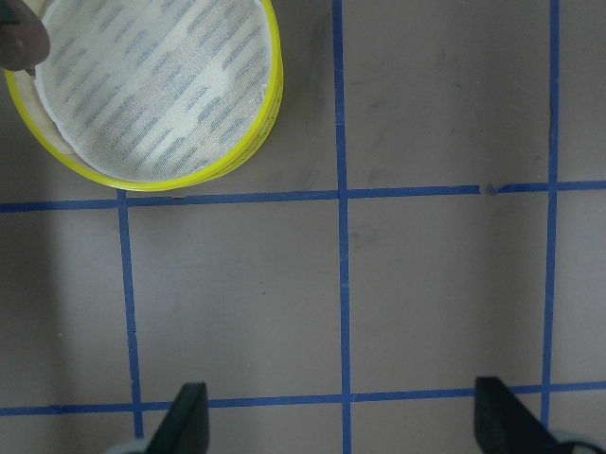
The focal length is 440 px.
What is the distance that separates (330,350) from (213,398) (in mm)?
149

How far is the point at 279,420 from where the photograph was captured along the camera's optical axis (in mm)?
517

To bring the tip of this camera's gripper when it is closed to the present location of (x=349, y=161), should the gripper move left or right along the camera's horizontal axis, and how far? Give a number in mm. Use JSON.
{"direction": "right", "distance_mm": 35}

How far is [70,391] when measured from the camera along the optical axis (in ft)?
1.661

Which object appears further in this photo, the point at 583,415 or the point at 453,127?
the point at 583,415

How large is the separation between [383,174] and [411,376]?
240mm

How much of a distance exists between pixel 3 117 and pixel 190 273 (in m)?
0.262

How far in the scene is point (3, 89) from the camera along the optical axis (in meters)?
0.466

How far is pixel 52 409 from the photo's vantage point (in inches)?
20.01

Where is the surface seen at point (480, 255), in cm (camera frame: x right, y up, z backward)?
(19.7, -3.6, -50.1)

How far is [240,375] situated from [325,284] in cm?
14.5

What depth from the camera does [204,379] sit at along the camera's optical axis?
1.671 feet

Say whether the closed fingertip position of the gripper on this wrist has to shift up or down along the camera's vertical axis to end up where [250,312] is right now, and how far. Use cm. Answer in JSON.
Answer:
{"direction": "down", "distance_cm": 4.2}

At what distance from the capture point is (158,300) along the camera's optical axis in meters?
0.497

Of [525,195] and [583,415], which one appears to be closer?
[525,195]

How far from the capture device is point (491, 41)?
0.474 m

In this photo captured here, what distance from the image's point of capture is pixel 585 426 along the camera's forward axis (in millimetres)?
529

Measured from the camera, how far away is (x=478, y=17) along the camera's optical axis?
1.546 ft

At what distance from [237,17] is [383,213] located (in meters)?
0.249

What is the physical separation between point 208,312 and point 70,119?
0.245 metres

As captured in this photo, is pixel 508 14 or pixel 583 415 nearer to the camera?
pixel 508 14

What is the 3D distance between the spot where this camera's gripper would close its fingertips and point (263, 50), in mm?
311

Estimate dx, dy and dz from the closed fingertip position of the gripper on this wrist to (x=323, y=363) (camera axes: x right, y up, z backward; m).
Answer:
(0.006, -0.103, -0.351)

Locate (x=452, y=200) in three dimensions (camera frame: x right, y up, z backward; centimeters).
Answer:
(16.1, 2.7, -49.3)

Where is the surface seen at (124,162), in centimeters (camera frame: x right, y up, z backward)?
(-16.5, 5.6, -39.3)
